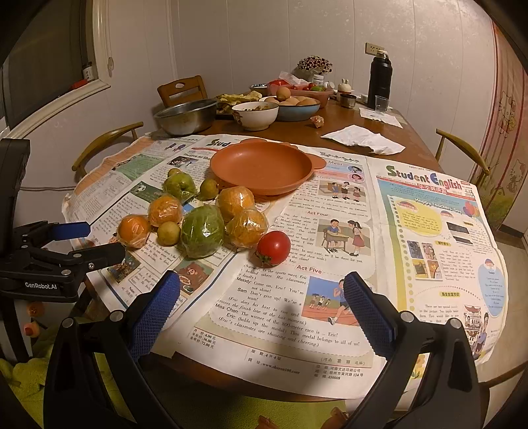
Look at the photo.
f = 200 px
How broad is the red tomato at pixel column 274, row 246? It's about 3.2 centimeters across.
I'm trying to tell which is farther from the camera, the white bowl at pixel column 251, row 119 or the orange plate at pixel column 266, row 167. The white bowl is more distant.
